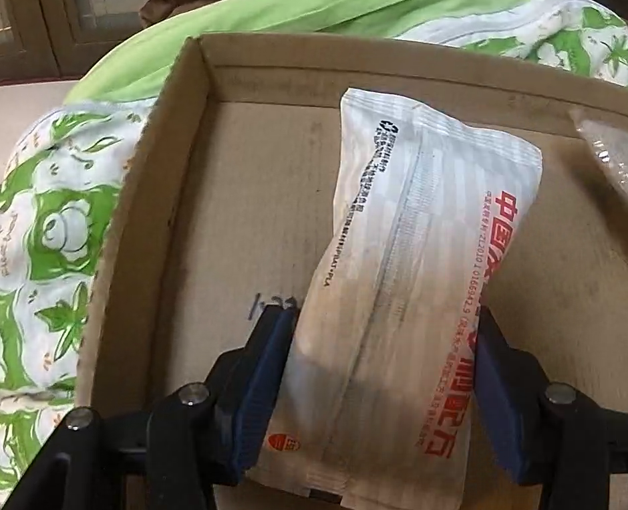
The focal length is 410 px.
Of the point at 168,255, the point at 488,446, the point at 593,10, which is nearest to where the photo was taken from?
the point at 488,446

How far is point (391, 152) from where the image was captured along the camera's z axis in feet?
0.370

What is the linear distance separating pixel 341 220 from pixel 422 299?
0.030 meters

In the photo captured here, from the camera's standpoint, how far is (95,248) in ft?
0.471

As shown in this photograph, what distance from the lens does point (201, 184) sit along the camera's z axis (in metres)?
0.160

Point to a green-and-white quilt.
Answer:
(14,258)

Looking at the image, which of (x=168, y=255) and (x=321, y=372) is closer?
(x=321, y=372)

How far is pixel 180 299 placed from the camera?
0.461 feet

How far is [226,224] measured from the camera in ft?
0.503

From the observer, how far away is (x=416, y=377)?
9.8cm

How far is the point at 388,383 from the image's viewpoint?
0.325 feet

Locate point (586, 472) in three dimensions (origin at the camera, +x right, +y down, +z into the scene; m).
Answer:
(0.043, 0.038, 0.050)

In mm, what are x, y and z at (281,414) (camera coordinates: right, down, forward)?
(-9, 42, 102)

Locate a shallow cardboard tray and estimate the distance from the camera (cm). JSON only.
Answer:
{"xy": [248, 191], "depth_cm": 16.0}

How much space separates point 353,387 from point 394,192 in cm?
5.2

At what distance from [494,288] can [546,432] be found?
8.4 cm

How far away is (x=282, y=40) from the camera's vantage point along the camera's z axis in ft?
0.505

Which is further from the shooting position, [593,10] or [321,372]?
[593,10]

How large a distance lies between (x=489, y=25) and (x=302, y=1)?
9.4cm
